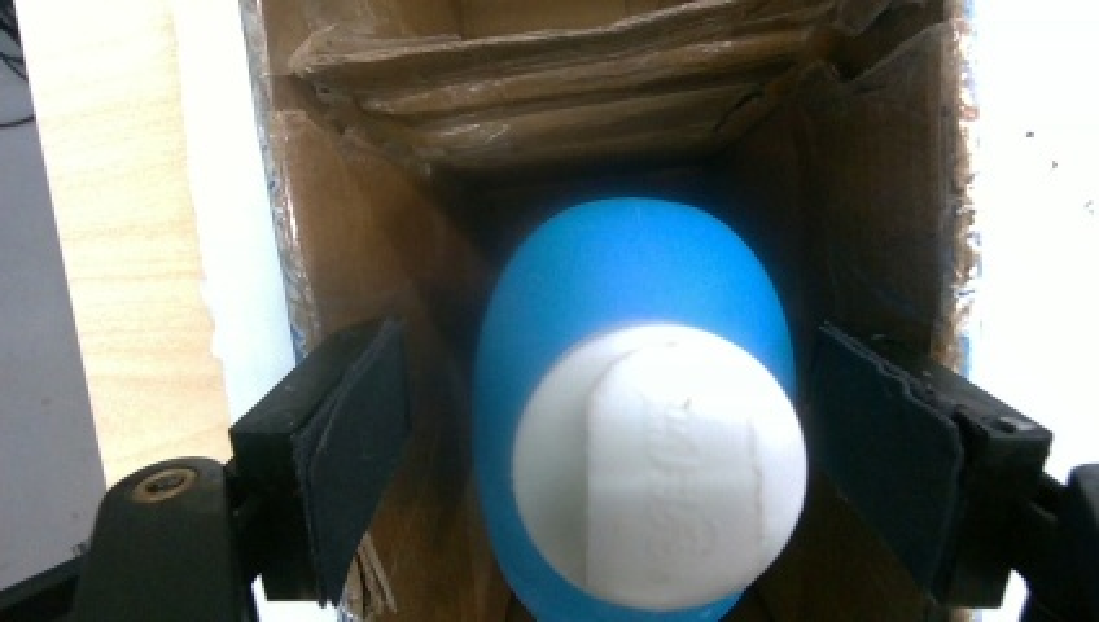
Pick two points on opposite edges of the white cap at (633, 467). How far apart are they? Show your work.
Real span ≈ 2.7 cm
Edges: (514, 467), (804, 467)
Apparent span = 804 - 514 = 290 px
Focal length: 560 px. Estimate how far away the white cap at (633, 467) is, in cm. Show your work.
Depth = focal length × real span / apparent span = 560 × 2.7 / 290 = 5.2 cm
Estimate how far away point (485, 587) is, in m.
0.165
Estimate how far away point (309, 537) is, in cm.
6.2
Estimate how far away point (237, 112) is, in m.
0.259
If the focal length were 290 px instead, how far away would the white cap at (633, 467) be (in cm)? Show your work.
Depth = focal length × real span / apparent span = 290 × 2.7 / 290 = 2.7 cm
